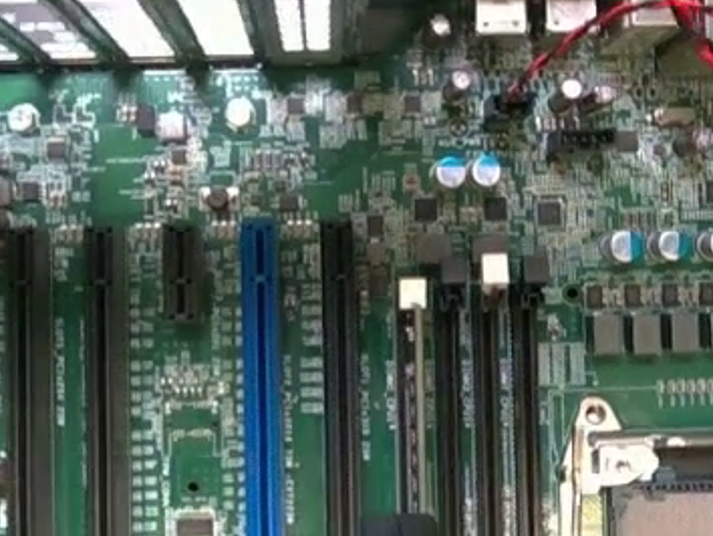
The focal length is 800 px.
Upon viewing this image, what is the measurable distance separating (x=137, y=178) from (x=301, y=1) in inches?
2.93

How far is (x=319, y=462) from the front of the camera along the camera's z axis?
21.4cm

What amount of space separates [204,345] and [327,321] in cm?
3.5

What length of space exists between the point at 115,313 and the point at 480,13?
123 mm

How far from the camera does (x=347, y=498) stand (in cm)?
20.8

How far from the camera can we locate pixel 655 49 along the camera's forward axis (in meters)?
0.215

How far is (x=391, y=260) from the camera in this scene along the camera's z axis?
8.48 inches

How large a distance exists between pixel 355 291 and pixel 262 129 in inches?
2.00

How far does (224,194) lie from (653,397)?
0.128 meters

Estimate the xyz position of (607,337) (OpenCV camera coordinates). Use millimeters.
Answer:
(66, 18, 211)

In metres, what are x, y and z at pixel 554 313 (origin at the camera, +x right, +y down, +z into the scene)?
(0.054, 0.012, 0.217)

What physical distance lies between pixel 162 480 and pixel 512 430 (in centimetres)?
9.5

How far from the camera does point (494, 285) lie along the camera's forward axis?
0.197 meters

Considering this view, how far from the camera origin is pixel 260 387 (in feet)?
0.674

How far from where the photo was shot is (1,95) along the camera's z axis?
212 mm

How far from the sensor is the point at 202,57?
0.209 meters

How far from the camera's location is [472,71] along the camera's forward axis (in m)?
0.216

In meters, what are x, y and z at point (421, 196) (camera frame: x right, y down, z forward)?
(0.018, -0.020, 0.216)
